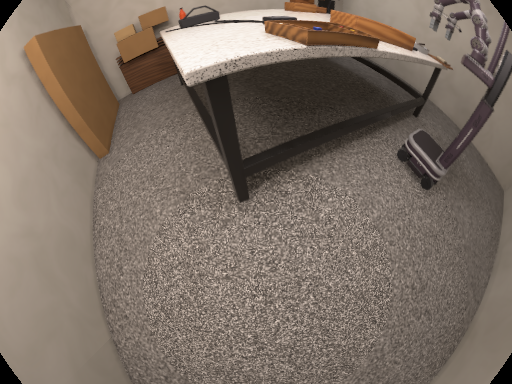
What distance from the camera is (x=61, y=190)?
2.647 ft

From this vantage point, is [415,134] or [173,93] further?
[173,93]

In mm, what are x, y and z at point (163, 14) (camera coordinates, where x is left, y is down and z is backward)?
(1271, -2440, -1406)

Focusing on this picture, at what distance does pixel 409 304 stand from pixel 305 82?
2371mm

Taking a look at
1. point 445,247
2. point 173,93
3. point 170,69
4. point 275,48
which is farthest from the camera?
point 170,69

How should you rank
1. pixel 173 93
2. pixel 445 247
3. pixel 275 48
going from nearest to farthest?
pixel 275 48
pixel 445 247
pixel 173 93

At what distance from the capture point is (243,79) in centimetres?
197.2

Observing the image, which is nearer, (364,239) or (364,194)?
(364,239)

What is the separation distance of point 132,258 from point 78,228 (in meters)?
0.558

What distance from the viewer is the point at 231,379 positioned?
59.0 cm

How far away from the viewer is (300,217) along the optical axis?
3.437 feet

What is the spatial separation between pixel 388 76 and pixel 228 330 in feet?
10.106

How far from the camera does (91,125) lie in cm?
121.7

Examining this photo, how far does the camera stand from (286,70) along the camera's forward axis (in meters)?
2.077

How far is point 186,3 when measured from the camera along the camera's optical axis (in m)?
1.515

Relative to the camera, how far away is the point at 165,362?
62.4 cm

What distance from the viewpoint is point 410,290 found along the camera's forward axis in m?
0.729

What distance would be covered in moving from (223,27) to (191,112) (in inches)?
42.43

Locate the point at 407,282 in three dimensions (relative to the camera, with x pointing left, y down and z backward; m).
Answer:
(-0.949, 0.567, -0.760)

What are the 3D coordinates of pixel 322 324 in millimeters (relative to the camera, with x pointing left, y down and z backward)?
(-347, 691, -730)

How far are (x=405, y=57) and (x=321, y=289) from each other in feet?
4.574

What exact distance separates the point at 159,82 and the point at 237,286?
3.036 metres

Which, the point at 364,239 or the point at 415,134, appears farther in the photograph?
the point at 415,134
